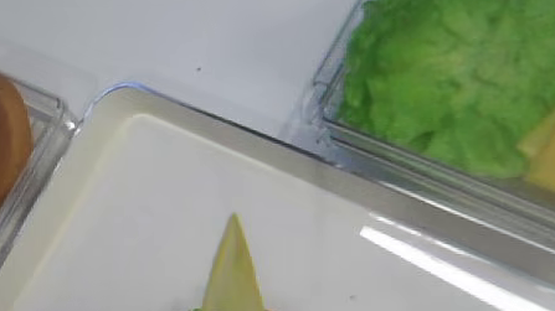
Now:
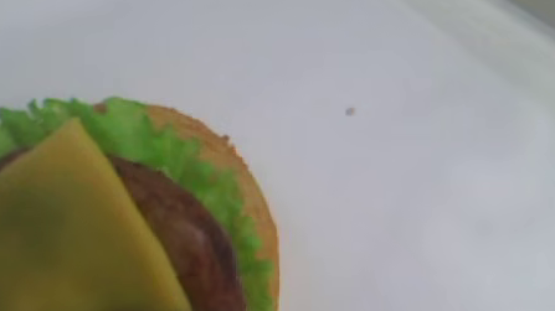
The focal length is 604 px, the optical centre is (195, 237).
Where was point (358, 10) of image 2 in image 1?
[349, 244]
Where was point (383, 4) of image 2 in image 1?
[361, 239]
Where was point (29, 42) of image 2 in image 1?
[186, 278]
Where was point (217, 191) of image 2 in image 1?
out of view
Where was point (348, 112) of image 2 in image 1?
[351, 297]
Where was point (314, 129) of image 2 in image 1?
[334, 308]
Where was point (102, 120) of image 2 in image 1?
out of view
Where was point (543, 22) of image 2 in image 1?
[450, 239]
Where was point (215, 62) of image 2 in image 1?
[278, 278]
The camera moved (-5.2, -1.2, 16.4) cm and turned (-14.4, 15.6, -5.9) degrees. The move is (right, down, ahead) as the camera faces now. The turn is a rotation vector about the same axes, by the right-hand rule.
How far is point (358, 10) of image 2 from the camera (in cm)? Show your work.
Same point in image 1: (349, 244)
Lens distortion: small
With the camera's turn undone = (349, 244) rotated by (14.4, -15.6, 5.9) degrees = (189, 98)
Disparity in x = 189 − 358 = -169 px
Pixels from centre = 189 − 195 = -6 px
Depth = (focal length × move right − pixels from centre × move ahead) / disparity = (604 × (-5.2) − (-6) × 16.4) / (-169) = (-3140.8 − (-98.4)) / (-169) = -3042.4 / (-169) = 18.0 cm
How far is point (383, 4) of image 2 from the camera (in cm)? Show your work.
Same point in image 1: (361, 239)
Lens distortion: small
With the camera's turn undone = (361, 239) rotated by (14.4, -15.6, 5.9) degrees = (201, 95)
Disparity in x = 201 − 383 = -182 px
Pixels from centre = 201 − 195 = 6 px
Depth = (focal length × move right − pixels from centre × move ahead) / disparity = (604 × (-5.2) − 6 × 16.4) / (-182) = (-3140.8 − 98.4) / (-182) = -3239.2 / (-182) = 17.8 cm
